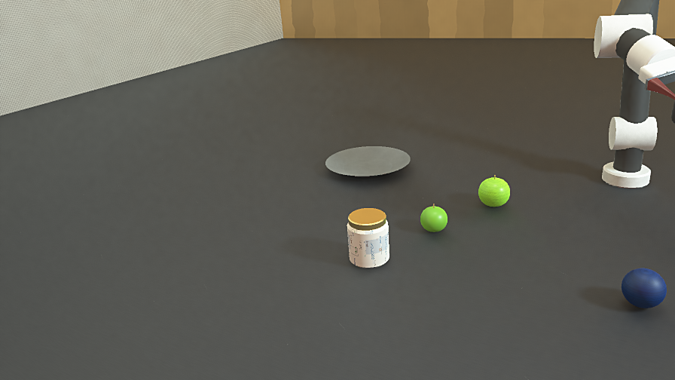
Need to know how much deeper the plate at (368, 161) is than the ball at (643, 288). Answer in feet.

2.5 ft

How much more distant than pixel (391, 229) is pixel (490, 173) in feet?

0.9 ft

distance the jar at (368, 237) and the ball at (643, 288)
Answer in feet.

1.6 ft

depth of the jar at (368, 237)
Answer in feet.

3.5 ft

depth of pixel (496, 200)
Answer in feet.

4.2 ft

